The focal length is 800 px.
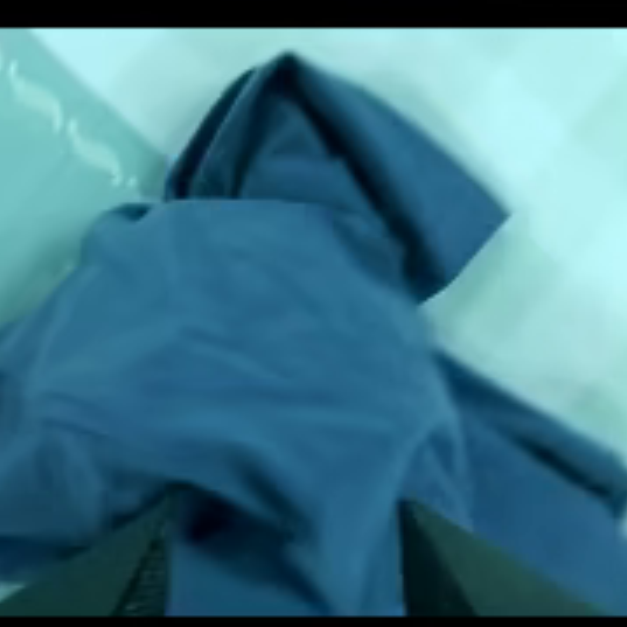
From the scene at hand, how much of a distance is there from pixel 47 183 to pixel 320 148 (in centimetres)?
9.8

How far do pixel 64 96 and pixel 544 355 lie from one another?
0.22m

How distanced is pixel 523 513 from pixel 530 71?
18.0cm

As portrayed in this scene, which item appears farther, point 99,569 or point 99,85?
point 99,85

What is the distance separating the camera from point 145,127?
0.30 metres

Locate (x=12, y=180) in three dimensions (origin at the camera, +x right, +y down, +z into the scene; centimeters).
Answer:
(-10.8, -4.8, 28.7)

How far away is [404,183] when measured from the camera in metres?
0.29

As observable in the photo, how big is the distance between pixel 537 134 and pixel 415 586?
0.22 meters

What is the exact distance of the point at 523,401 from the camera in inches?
12.78

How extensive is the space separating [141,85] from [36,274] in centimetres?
8.0

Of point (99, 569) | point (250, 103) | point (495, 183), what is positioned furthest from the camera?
point (495, 183)

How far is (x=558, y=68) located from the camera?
34.3 centimetres

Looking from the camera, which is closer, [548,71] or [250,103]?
[250,103]

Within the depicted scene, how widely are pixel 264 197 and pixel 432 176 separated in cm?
6.5

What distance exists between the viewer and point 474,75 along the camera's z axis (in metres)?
0.34

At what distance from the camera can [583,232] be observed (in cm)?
34.3

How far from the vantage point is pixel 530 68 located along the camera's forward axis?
1.126 ft

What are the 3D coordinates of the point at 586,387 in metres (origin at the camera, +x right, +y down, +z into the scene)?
(0.115, 0.031, 0.343)

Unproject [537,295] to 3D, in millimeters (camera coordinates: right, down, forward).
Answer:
(94, -7, 344)

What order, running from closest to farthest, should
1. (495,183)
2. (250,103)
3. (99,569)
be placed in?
(99,569) < (250,103) < (495,183)

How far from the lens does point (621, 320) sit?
1.126 feet

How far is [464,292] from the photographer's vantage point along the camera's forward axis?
0.34 metres

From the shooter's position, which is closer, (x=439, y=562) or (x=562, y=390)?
(x=439, y=562)
